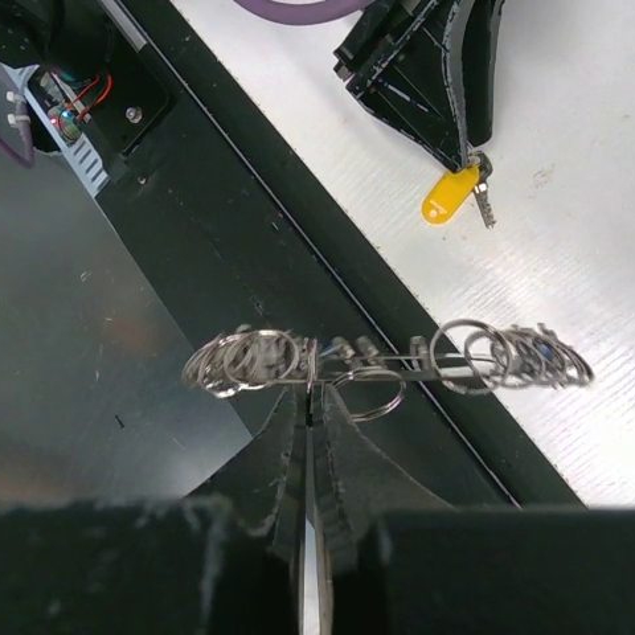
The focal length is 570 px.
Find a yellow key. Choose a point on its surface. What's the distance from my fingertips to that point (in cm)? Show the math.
Where the fingertips would meet: pixel (311, 390), depth ≈ 14.9 cm
Yellow key: pixel (453, 191), depth ≈ 38.9 cm
Forward = object depth − fingertip depth = 38.9 − 14.9 = 24.0 cm
Right of the fingertips ≈ 9.5 cm
Down from the fingertips ≈ -10.7 cm
Distance = √(forward² + right² + down²) = √(24.0² + 9.5² + (-10.7)²) = 27.9 cm
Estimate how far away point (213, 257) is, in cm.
46.3
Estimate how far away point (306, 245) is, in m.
0.437
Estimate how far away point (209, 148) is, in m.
0.468
